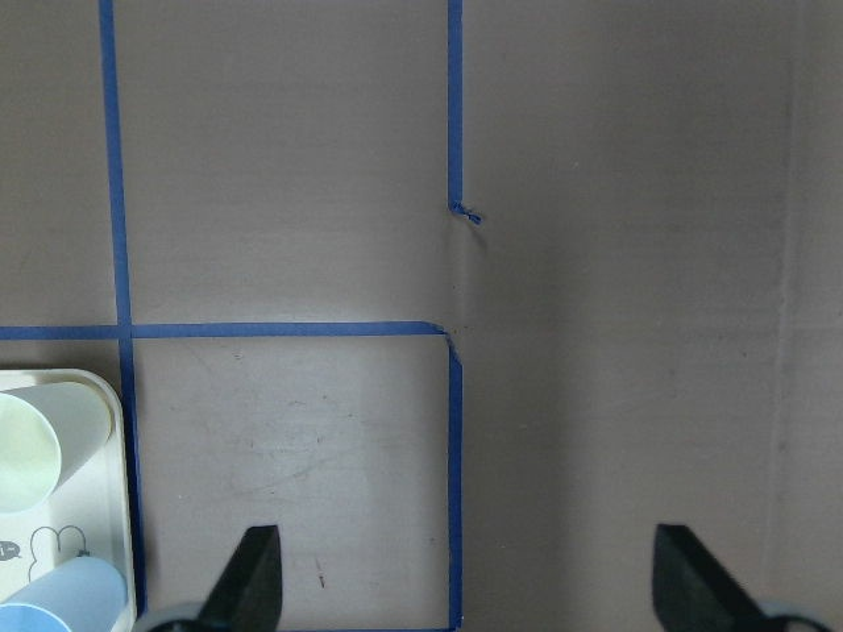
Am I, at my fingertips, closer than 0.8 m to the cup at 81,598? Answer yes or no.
Yes.
